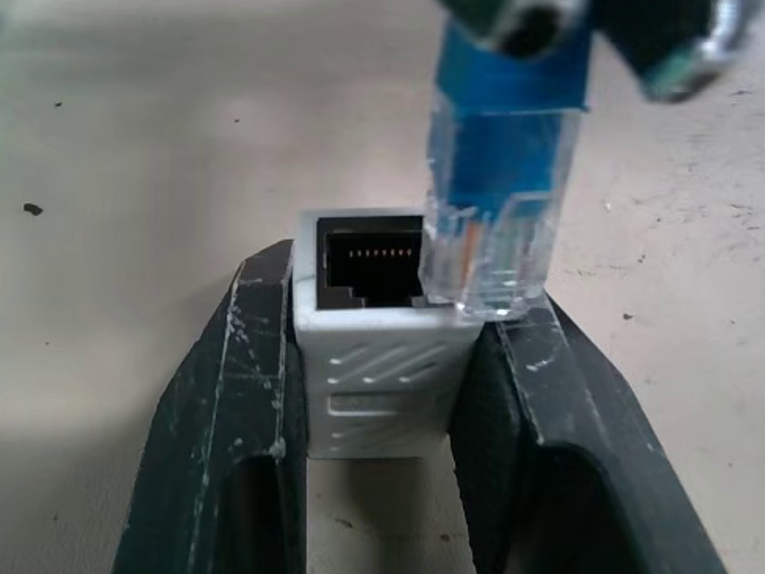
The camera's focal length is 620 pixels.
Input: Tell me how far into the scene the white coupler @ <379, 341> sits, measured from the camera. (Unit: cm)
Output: Around 6.9 cm.
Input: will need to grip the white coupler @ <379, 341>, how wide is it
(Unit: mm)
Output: Around 20 mm.
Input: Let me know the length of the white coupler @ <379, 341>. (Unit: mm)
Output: Around 34 mm.
